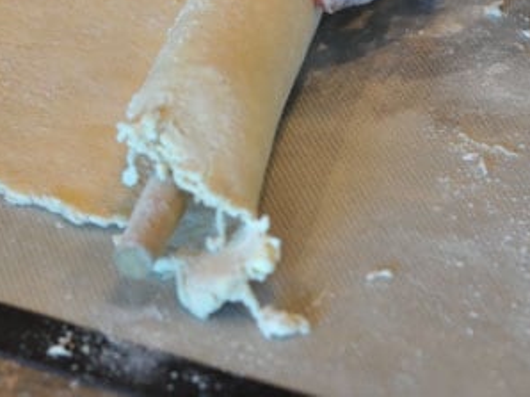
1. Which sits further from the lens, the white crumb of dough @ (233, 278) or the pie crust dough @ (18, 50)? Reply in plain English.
Ranking the pie crust dough @ (18, 50) and the white crumb of dough @ (233, 278) by depth, the farther comes out as the pie crust dough.
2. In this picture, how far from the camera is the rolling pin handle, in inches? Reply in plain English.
From the viewpoint of this photo, the rolling pin handle is 32.5 inches away.
